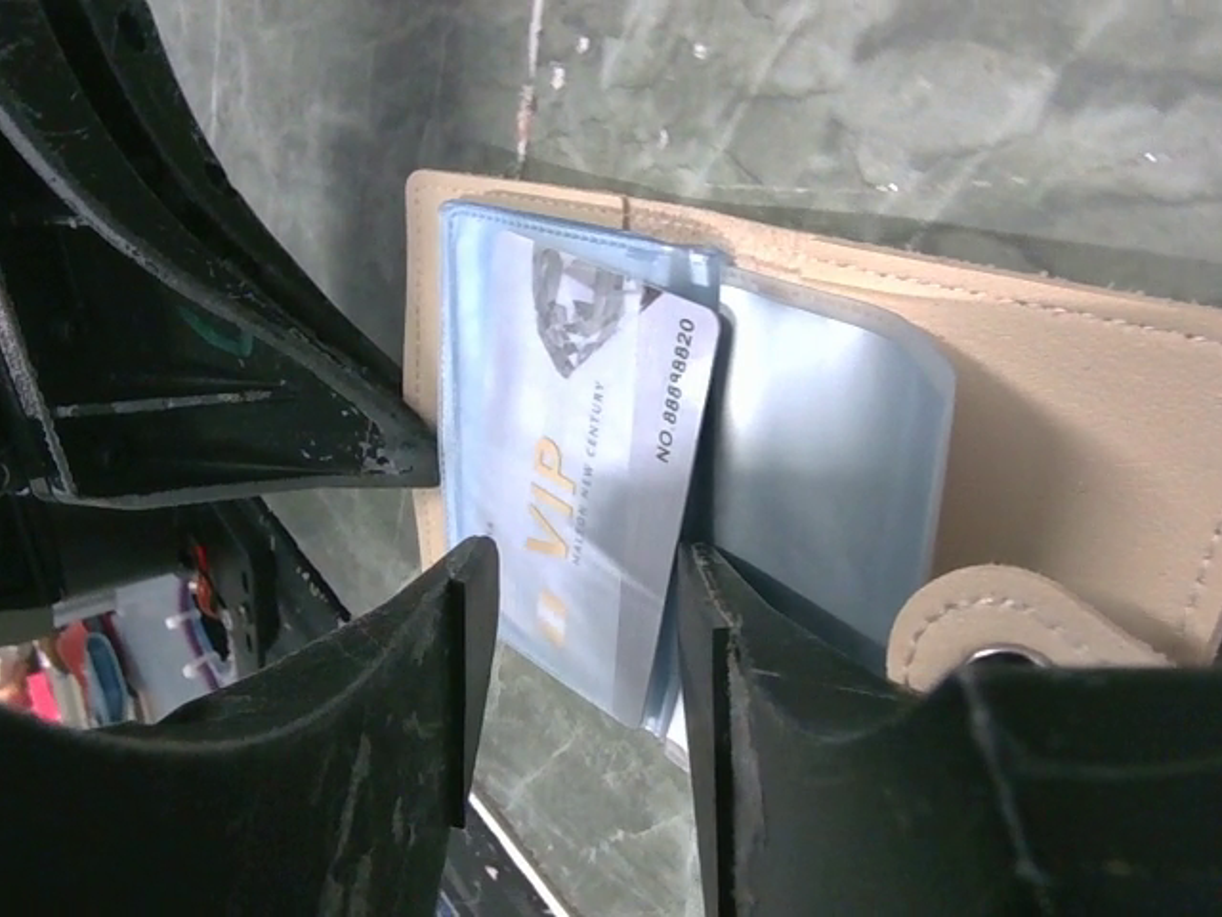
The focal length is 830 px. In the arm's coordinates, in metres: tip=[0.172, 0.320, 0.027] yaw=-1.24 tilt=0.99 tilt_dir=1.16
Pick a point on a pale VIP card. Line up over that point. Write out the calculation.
Pale VIP card: pixel (583, 390)
Where the gripper would land: (609, 550)
Gap right in the image ≈ -0.006 m
Gap up in the image ≈ 0.029 m
Image right, in the arm's axes = (cos(yaw), sin(yaw)) = (cos(-1.24), sin(-1.24)) = (0.325, -0.946)
Image up, in the arm's axes = (-sin(yaw), cos(yaw)) = (0.946, 0.325)
Move = gap right × image right + gap up × image up = -0.006 × (0.325, -0.946) + 0.029 × (0.946, 0.325) = (0.025, 0.015) m
Goal = tip + move = (0.172, 0.320) + (0.025, 0.015) = (0.197, 0.335) m
Length of the move = √(0.025² + 0.015²) = 0.029 m
Lined up already (within 0.02 m)? 0.029 ≥ 0.02, so no
